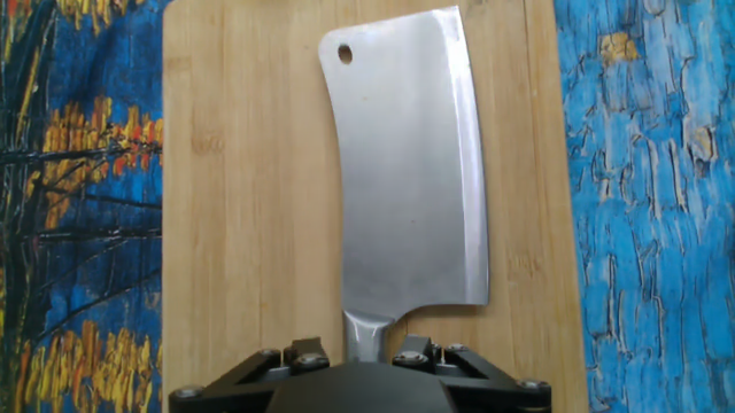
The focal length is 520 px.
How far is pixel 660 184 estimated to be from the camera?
305mm

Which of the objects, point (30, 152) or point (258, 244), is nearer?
point (258, 244)

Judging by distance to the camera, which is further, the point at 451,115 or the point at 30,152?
the point at 30,152

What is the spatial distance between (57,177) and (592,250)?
323mm

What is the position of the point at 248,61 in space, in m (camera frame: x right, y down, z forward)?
(-0.073, -0.084, 0.310)

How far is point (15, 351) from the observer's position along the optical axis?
0.308 meters

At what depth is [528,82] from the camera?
30.1 cm

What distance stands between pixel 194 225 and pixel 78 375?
11.2cm

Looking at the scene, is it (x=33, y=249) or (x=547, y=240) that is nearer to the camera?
(x=547, y=240)

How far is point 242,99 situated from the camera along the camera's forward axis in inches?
12.09

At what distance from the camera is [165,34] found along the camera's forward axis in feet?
1.039

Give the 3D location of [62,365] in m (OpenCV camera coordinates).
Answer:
(-0.181, 0.096, 0.306)

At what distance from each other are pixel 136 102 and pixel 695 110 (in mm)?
337

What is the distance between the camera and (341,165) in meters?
0.299

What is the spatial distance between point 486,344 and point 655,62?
0.196 metres

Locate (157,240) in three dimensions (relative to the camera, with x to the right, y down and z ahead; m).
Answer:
(-0.128, 0.023, 0.313)

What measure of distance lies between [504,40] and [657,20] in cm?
9.7

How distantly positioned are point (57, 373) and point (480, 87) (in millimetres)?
299

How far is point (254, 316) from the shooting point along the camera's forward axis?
292 mm

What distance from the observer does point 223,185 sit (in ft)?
0.990

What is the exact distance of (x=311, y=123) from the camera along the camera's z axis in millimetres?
303
